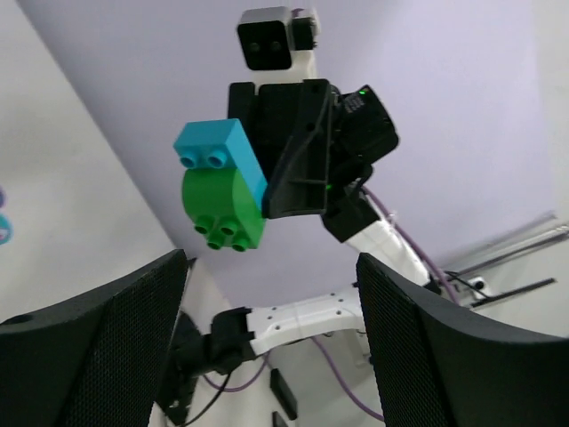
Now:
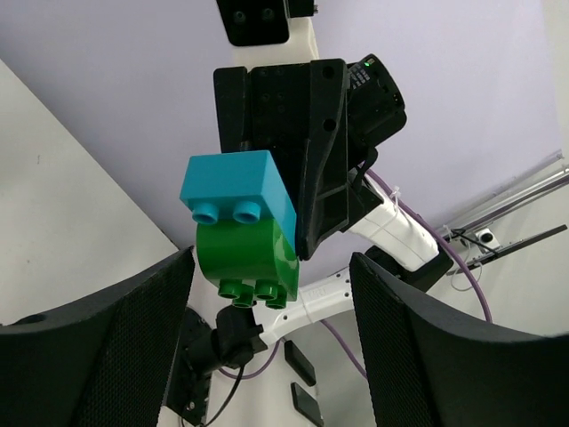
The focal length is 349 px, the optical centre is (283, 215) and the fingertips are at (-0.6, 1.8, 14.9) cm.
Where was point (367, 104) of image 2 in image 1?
[361, 125]
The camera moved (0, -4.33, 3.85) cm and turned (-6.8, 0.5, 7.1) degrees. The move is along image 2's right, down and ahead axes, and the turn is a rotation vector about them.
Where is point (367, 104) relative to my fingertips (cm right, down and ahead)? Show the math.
In image 1: (361, 125)
Lens distortion: small
With the camera's turn undone = (361, 125) rotated by (6.8, -0.5, -7.1) degrees = (346, 70)
Parallax in y = 70 - 104 = -34 px
Pixels from centre = 70 - 215 = -145 px
Depth = (focal length * move down - pixels from centre * move ahead) / parallax = (349 * (-4.33) - (-145) * 3.85) / (-34) = (-1511.17 - (-558.25)) / (-34) = -952.92 / (-34) = 28.0 cm
Right of the camera = (x - centre x) * depth / focal length = (367 - 283) * 28.0 / 349 = 6.7 cm
Down from the camera = (y - centre y) * depth / focal length = (104 - 215) * 28.0 / 349 = -8.9 cm
From the fingertips = (right, down, depth) - fingertips = (6.7, -8.9, 28.0) - (-0.6, 1.8, 14.9) = (7.3, -10.7, 13.1) cm
Between the fingers? no
